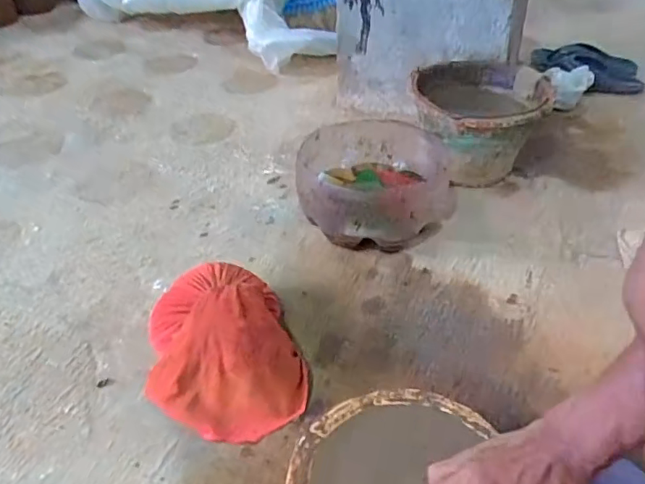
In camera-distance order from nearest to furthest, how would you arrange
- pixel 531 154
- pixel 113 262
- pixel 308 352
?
pixel 308 352
pixel 113 262
pixel 531 154

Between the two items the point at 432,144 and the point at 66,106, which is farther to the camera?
the point at 66,106

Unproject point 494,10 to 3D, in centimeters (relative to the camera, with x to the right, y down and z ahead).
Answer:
(33.0, -44.5, 103.4)

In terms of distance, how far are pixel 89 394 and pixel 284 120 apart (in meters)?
0.74

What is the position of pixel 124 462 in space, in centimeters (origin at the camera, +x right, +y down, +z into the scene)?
(-21.7, 24.1, 58.6)

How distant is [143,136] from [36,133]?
21.7 cm

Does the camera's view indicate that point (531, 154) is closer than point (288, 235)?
No

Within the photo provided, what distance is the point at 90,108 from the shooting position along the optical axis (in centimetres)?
122.4

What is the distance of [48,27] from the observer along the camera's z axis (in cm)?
169.0

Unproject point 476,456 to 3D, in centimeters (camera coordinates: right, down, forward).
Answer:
(13.1, 18.2, 45.7)

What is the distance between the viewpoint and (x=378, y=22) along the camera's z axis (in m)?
1.12

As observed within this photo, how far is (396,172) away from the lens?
37.68 inches

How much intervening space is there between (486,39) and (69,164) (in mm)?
864

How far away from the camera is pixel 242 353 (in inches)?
24.35

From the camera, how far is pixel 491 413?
646mm

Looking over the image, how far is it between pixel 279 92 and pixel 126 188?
1.584 ft

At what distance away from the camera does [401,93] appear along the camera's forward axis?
1.20 m

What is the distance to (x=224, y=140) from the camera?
114.3 cm

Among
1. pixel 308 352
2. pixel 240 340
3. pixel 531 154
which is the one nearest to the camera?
pixel 240 340

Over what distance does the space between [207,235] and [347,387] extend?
371 millimetres

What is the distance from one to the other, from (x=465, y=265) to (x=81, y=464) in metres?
0.58

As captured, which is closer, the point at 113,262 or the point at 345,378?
the point at 345,378

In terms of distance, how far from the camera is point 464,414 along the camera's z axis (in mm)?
575
